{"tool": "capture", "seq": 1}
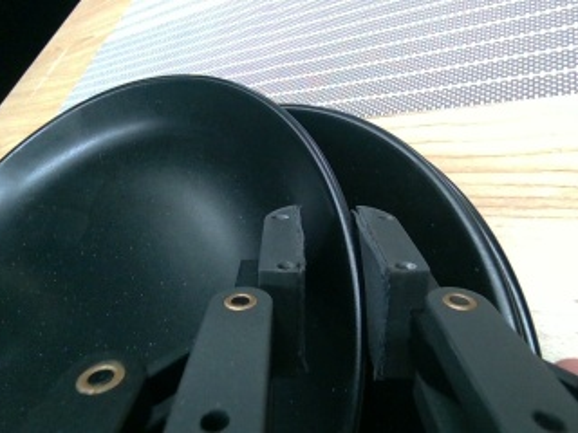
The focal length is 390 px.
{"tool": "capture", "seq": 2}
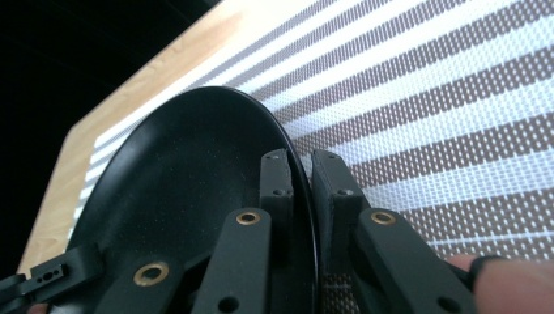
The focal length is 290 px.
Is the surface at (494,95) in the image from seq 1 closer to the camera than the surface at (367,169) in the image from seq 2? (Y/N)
N.

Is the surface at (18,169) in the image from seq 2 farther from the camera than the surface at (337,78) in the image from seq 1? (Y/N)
Y.

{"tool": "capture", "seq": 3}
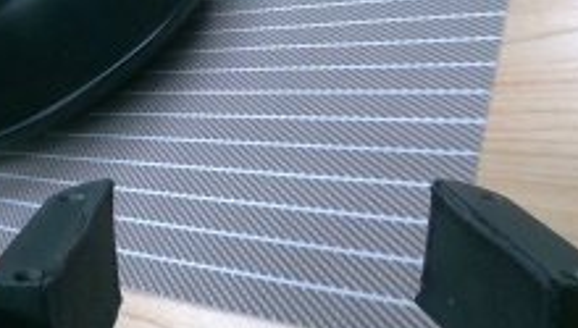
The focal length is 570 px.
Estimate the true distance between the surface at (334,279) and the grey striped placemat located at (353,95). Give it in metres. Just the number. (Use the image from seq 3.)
0.073

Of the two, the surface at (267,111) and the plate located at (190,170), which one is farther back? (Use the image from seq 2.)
plate located at (190,170)

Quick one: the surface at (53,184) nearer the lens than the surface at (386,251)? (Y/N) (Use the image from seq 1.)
N.

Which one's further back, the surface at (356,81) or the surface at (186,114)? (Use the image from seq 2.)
surface at (186,114)

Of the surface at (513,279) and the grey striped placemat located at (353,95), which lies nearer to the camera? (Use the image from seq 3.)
surface at (513,279)

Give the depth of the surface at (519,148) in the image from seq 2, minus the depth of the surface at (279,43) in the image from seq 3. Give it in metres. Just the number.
-0.153

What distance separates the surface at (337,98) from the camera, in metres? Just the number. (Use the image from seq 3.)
0.210

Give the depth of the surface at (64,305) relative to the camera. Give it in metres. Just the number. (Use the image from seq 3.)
0.070

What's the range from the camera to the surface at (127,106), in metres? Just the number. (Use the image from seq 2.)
0.334

